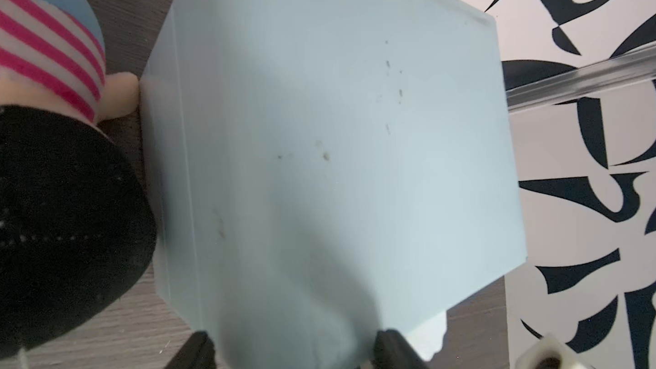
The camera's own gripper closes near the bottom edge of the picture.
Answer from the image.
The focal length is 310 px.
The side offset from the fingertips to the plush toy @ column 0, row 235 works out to nine centimetres to the left.
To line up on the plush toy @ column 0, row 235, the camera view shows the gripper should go up.
